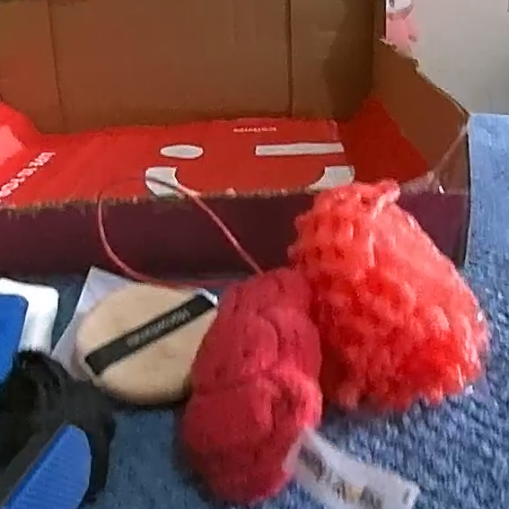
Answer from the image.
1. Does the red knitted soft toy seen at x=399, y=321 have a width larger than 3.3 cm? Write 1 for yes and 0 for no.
1
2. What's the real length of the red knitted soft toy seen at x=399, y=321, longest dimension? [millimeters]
approx. 72 mm
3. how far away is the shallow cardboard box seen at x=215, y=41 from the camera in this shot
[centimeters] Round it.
approx. 43 cm
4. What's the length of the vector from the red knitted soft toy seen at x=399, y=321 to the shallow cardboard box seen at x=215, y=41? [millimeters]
approx. 361 mm
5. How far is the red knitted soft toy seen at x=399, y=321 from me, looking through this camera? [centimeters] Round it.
approx. 15 cm
